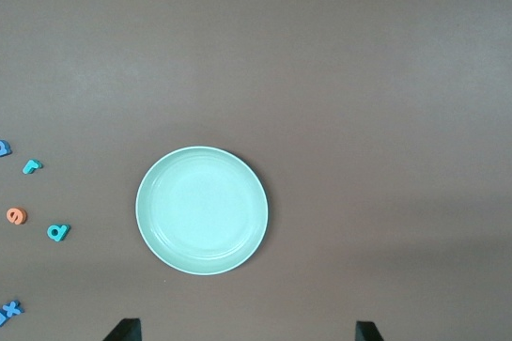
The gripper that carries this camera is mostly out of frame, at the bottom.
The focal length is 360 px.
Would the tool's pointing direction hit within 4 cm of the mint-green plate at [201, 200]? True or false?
false
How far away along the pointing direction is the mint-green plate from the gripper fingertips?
approximately 40 cm
